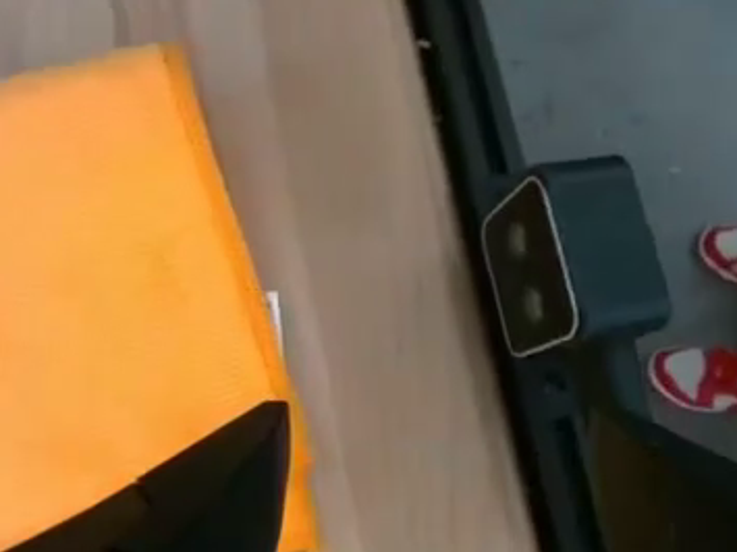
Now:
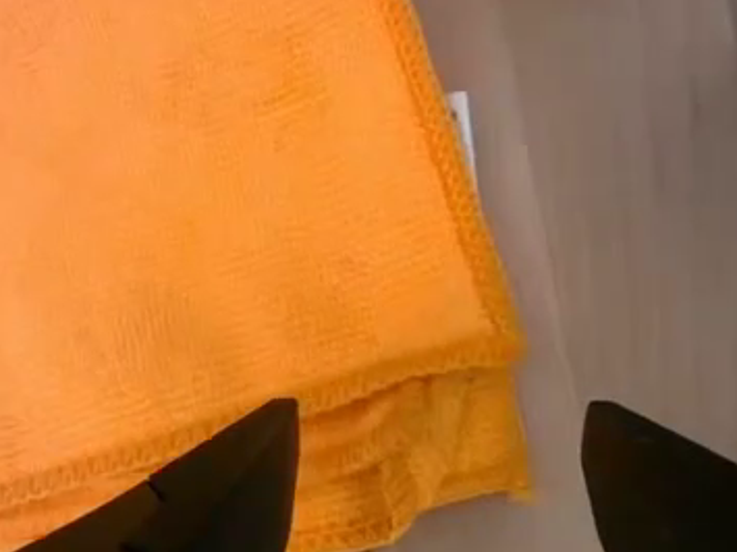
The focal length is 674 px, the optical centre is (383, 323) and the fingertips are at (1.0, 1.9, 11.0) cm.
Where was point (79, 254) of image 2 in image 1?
out of view
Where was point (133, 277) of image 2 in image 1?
[40, 414]
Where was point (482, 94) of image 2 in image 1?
[287, 284]
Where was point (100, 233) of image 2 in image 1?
[13, 381]
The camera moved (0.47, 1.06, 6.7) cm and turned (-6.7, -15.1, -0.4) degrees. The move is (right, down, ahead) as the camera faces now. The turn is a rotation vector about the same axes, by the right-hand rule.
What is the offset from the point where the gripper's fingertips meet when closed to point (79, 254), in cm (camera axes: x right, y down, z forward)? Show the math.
In image 1: out of view, so can't triangulate
Depth by eye ≈ 13.5 cm
Right of the camera = (x − centre x) × depth / focal length = (79 − 383) × 13.5 / 674 = -6.1 cm
Down from the camera = (y − centre y) × depth / focal length = (254 − 323) × 13.5 / 674 = -1.4 cm
From the fingertips = (right, down, depth) − fingertips = (-6.1, -1.4, 13.5) − (1.0, 1.9, 11.0) = (-7.1, -3.3, 2.5) cm
Between the fingers? no
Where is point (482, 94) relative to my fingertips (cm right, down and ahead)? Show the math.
In image 1: (287, 284)
Lens distortion: small
Corrected for the turn = (287, 284) rotated by (6.7, 15.1, 0.4) degrees = (466, 204)
Parallax in y = 204 − 94 = 110 px
Pixels from centre = 204 − 323 = -119 px
Depth = (focal length × move down − pixels from centre × move ahead) / parallax = (674 × 1.06 − (-119) × 6.7) / 110 = (714.44 − (-797.3)) / 110 = 1511.74 / 110 = 13.7 cm
Right of the camera = (x − centre x) × depth / focal length = (482 − 383) × 13.7 / 674 = 2.0 cm
Down from the camera = (y − centre y) × depth / focal length = (94 − 323) × 13.7 / 674 = -4.7 cm
From the fingertips = (right, down, depth) − fingertips = (2.0, -4.7, 13.7) − (1.0, 1.9, 11.0) = (1.0, -6.6, 2.7) cm
Between the fingers? no
